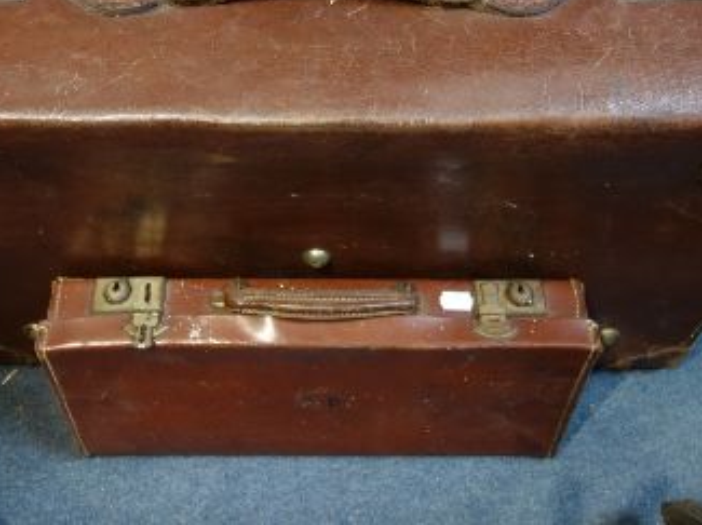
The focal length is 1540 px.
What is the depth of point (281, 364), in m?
1.00
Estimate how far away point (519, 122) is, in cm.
90.6
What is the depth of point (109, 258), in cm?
102.2
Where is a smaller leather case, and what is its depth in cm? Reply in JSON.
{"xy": [316, 364], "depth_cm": 100.1}
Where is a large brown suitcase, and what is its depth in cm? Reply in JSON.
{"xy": [322, 96], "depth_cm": 91.4}
